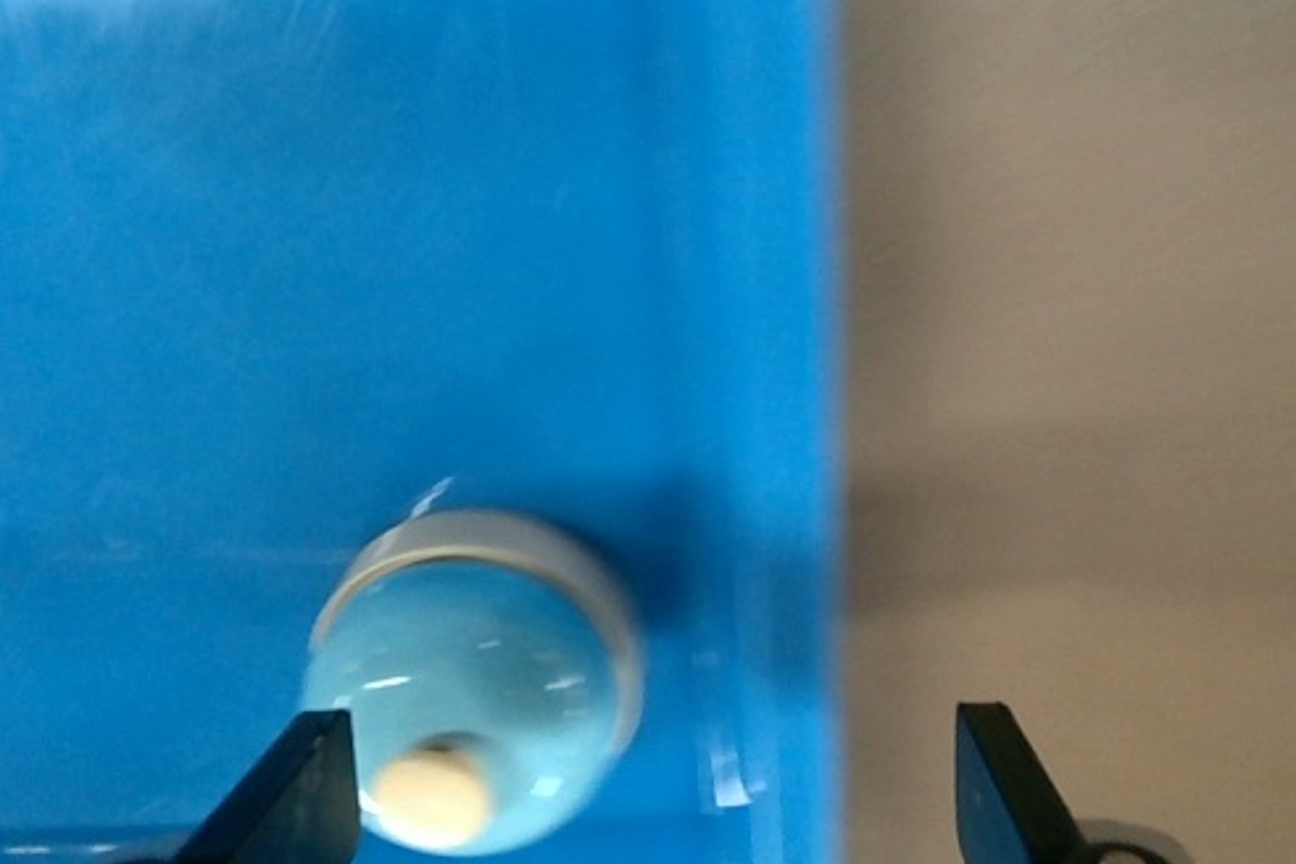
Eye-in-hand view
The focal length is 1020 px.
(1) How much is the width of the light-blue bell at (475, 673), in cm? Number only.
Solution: 5.9
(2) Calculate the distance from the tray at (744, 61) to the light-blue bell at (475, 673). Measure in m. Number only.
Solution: 0.109
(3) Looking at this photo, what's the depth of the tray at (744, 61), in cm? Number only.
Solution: 13.6
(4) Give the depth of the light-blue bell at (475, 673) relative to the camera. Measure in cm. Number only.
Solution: 17.2
